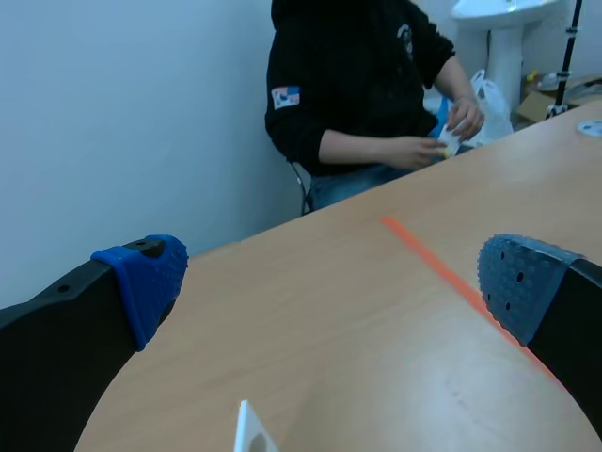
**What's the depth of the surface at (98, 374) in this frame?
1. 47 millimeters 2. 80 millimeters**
2. 80 millimeters

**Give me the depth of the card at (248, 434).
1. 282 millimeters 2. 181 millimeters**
1. 282 millimeters

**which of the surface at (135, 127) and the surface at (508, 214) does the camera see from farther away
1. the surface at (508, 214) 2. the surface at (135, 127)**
2. the surface at (135, 127)

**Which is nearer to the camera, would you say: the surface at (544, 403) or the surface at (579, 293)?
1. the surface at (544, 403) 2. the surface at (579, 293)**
2. the surface at (579, 293)

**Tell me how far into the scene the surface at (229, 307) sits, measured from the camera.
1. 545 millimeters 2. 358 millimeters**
1. 545 millimeters

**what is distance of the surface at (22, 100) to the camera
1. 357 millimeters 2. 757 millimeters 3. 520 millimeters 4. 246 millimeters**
2. 757 millimeters

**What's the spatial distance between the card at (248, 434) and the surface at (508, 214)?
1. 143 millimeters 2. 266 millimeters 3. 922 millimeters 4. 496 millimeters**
4. 496 millimeters

